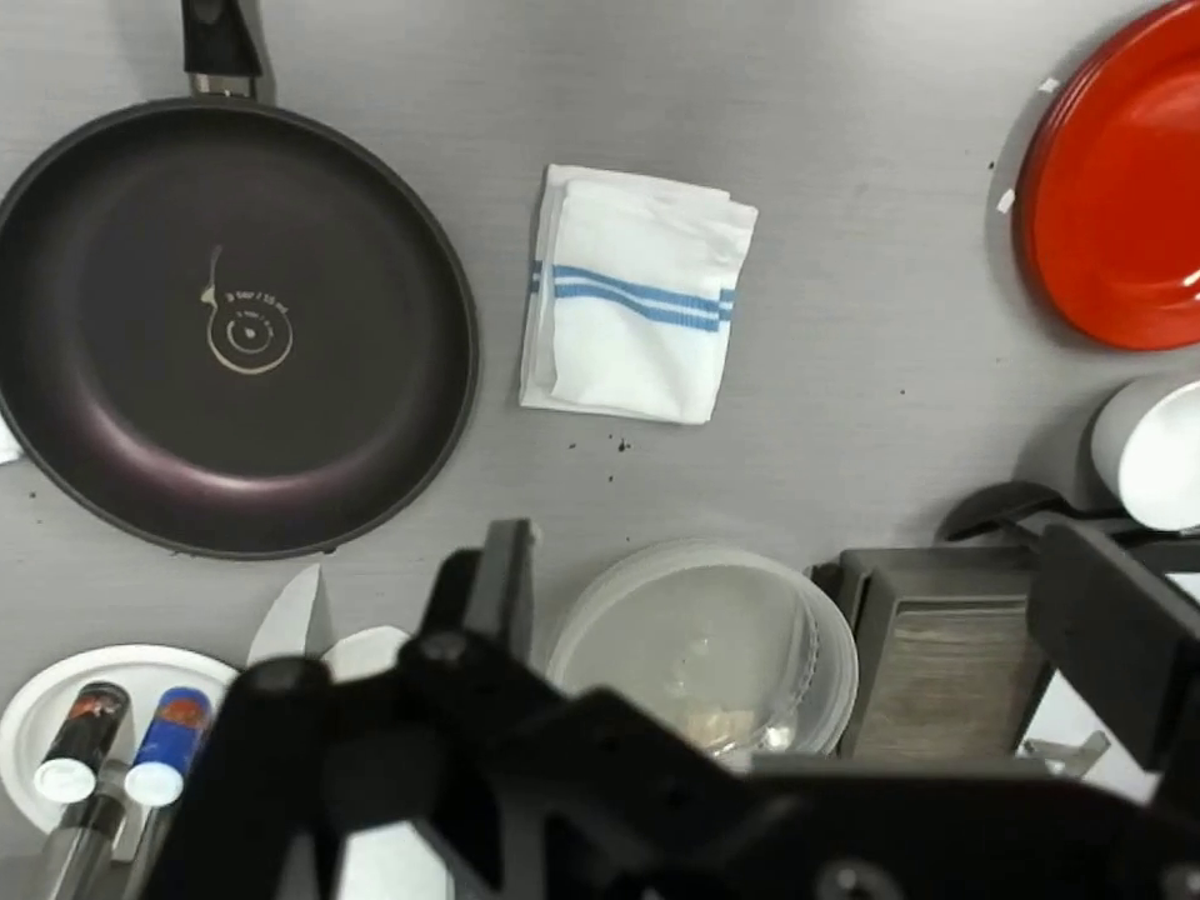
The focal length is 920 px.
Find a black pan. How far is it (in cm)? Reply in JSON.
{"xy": [231, 314], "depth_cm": 64.1}
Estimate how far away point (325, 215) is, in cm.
62.4
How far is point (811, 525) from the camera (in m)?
0.782
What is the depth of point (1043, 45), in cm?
64.1
